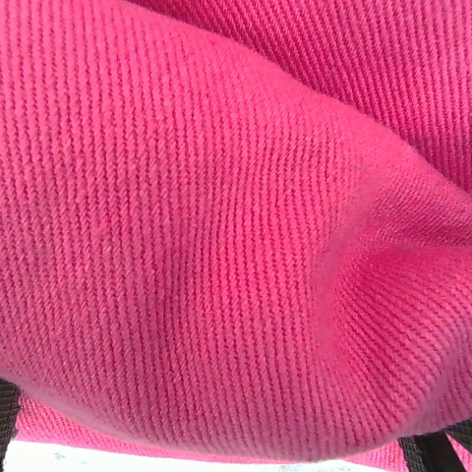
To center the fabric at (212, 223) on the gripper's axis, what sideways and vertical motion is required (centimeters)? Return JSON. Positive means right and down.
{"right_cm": 0.2, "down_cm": -4.4}
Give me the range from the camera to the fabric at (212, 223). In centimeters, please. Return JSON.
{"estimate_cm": 6.9}
